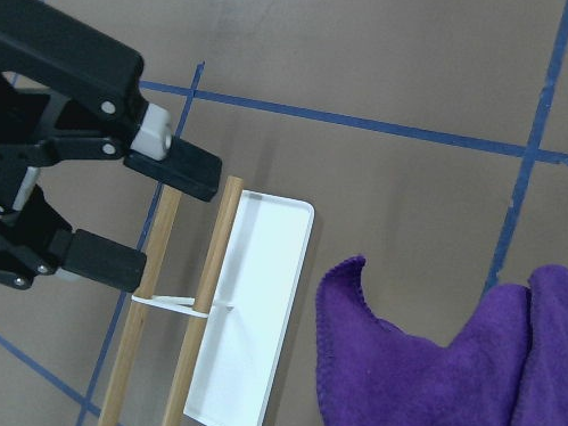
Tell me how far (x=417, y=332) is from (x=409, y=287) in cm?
3.9

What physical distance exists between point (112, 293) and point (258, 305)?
0.741ft

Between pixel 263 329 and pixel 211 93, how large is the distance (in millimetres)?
290

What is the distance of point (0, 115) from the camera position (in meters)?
0.22

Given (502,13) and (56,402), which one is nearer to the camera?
(502,13)

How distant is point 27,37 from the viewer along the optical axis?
7.75 inches

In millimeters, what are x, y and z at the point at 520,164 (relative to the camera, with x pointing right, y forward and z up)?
(198, 434, 40)

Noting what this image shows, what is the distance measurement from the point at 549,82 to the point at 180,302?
1.211 ft

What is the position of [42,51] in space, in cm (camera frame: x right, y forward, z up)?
(-9.0, 19.8, 6.0)

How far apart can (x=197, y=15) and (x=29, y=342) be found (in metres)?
0.50

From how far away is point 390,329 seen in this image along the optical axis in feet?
0.76

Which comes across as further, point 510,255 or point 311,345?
point 311,345

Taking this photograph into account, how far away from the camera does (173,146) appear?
244 millimetres

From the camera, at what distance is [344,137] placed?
1.734 feet

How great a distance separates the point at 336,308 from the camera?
8.68 inches

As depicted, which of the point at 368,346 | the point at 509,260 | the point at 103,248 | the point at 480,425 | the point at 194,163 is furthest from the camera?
the point at 509,260

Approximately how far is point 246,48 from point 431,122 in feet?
0.84

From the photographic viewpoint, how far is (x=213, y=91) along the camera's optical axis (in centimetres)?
63.7

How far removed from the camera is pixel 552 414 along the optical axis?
18.2 cm

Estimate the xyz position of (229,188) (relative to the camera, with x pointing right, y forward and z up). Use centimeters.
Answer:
(-4.7, 45.8, 2.1)

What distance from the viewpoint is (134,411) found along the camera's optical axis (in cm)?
60.9

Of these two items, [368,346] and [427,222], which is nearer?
[368,346]

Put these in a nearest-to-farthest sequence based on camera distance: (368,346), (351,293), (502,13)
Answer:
(368,346)
(351,293)
(502,13)
